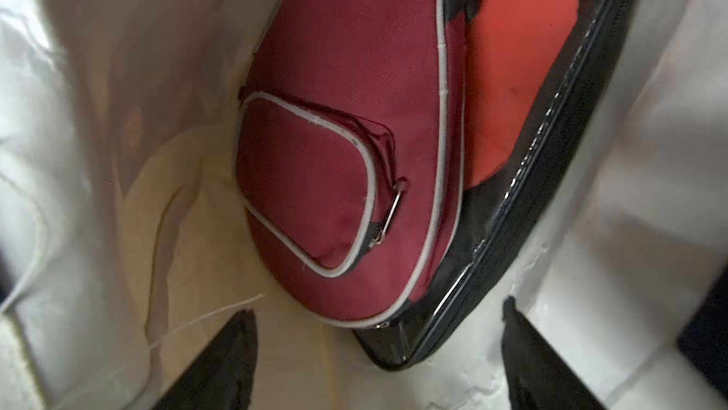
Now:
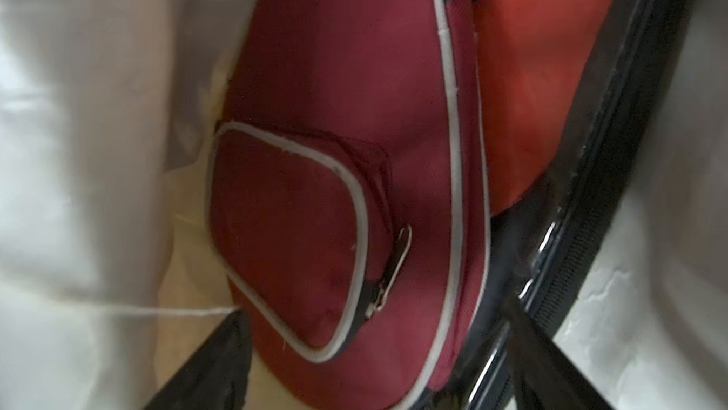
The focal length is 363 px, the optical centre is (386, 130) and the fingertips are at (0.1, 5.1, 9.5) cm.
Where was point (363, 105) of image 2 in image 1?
[373, 92]
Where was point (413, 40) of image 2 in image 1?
[417, 49]
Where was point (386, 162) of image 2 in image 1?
[390, 138]
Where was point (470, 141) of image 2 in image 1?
[453, 130]
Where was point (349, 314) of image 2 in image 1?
[357, 246]
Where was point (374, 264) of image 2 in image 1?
[378, 211]
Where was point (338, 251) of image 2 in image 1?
[350, 200]
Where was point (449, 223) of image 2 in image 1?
[433, 186]
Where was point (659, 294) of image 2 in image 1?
[563, 260]
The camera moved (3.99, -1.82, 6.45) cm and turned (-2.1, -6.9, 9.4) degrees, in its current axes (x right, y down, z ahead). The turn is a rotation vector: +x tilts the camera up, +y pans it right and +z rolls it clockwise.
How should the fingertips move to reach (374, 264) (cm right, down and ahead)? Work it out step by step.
Match in image 1: (378, 211)
Lens distortion: small
Corrected for the turn = (378, 211) rotated by (2.1, 6.9, -9.4) degrees = (434, 194)
Parallax in y = 194 - 264 = -70 px
Pixels from centre = 194 - 130 = 64 px
Depth = (focal length * move down - pixels from centre * move ahead) / parallax = (363 * (-1.82) - 64 * 6.45) / (-70) = (-660.66 - 412.8) / (-70) = -1073.46 / (-70) = 15.3 cm
Right of the camera ~ -0.5 cm
Down from the camera ~ 5.3 cm
From the fingertips = (right, down, depth) - fingertips = (-0.5, 5.3, 15.3) - (0.1, 5.1, 9.5) = (-0.6, 0.2, 5.8) cm
Between the fingers? no
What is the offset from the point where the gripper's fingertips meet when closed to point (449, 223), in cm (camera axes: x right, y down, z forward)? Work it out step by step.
Match in image 1: (433, 186)
Lens distortion: small
Corrected for the turn = (433, 186) rotated by (2.1, 6.9, -9.4) degrees = (486, 161)
Parallax in y = 161 - 223 = -62 px
Pixels from centre = 161 - 130 = 31 px
Depth = (focal length * move down - pixels from centre * move ahead) / parallax = (363 * (-1.82) - 31 * 6.45) / (-62) = (-660.66 - 199.95) / (-62) = -860.61 / (-62) = 13.9 cm
Right of the camera ~ 2.4 cm
Down from the camera ~ 3.3 cm
From the fingertips = (right, down, depth) - fingertips = (2.4, 3.3, 13.9) - (0.1, 5.1, 9.5) = (2.3, -1.8, 4.4) cm
Between the fingers? no
